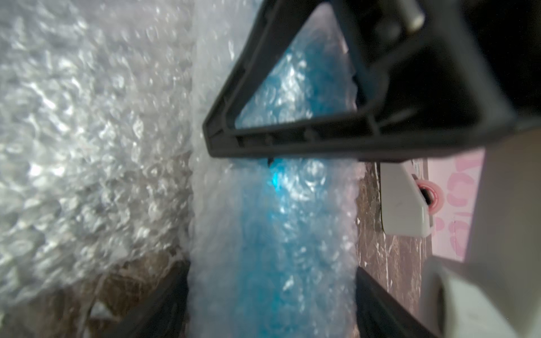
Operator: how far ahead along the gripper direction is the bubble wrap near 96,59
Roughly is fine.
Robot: About 0.03 meters
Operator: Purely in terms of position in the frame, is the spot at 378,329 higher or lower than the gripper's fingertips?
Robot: Lower
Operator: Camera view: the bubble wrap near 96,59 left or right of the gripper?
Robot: Left
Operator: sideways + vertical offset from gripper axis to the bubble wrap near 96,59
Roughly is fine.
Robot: Left 0.07 meters, then up 0.09 meters
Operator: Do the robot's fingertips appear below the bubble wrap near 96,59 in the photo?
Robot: Yes
